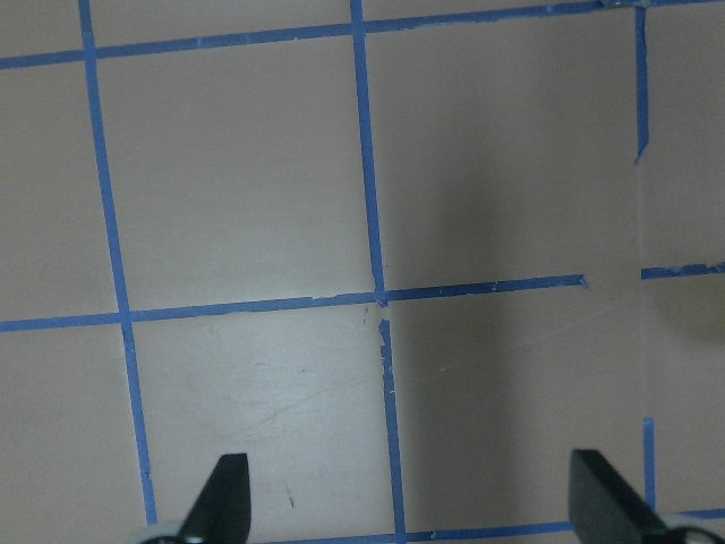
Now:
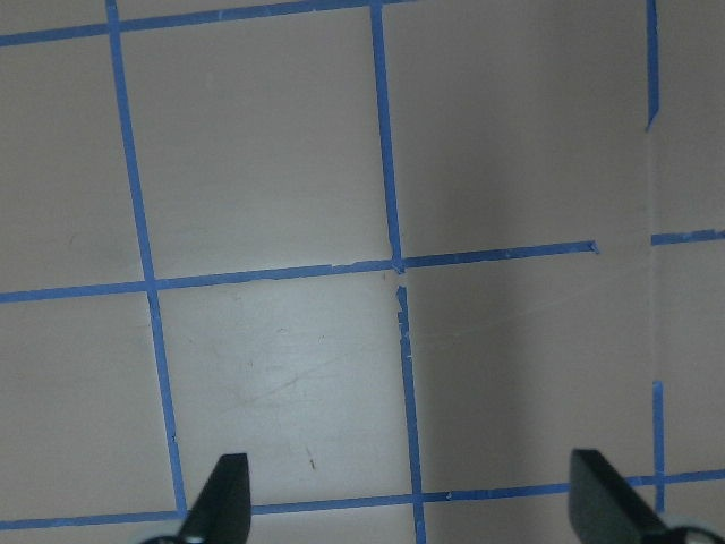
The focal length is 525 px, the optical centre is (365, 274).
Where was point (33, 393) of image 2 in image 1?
[3, 428]
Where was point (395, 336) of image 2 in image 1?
[378, 370]
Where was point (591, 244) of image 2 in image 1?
[580, 277]
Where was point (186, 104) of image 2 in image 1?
[163, 132]
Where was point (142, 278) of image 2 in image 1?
[116, 309]
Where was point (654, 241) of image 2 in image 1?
[644, 276]
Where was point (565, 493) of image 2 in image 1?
[554, 531]
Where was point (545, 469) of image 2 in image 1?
[532, 509]
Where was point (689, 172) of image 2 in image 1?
[680, 205]
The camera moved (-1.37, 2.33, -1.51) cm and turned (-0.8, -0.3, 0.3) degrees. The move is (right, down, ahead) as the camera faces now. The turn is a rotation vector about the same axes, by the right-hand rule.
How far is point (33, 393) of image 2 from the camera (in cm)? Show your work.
In image 1: (3, 428)
Lens distortion: small
Without the rotation = (3, 428) rotated by (0.8, 0.3, -0.3) degrees = (9, 421)
Shift in y = 421 − 393 = 28 px
Pixels from centre = 421 − 274 = 147 px
Depth = (focal length × move down − pixels from centre × move ahead) / shift = (525 × 2.33 − 147 × (-1.51)) / 28 = (1223.25 − (-221.97)) / 28 = 1445.22 / 28 = 51.6 cm
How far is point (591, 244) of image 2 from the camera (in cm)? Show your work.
In image 1: (580, 277)
Lens distortion: small
Without the rotation = (580, 277) rotated by (0.8, 0.3, -0.3) degrees = (583, 269)
Shift in y = 269 − 244 = 25 px
Pixels from centre = 269 − 274 = -5 px
Depth = (focal length × move down − pixels from centre × move ahead) / shift = (525 × 2.33 − (-5) × (-1.51)) / 25 = (1223.25 − 7.55) / 25 = 1215.7 / 25 = 48.6 cm
